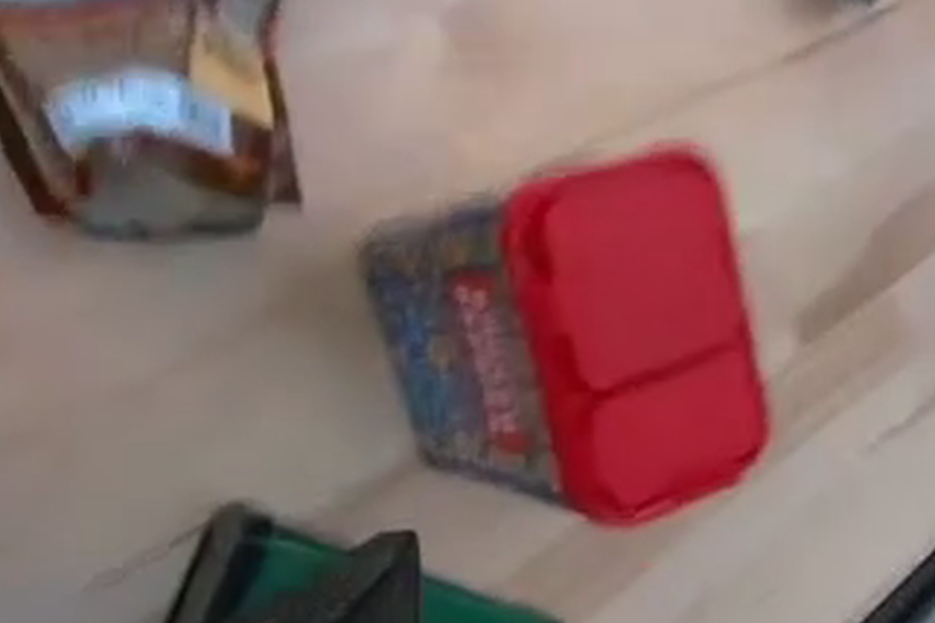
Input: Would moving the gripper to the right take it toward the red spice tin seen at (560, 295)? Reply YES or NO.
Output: NO
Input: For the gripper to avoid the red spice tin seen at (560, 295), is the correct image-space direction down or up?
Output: down
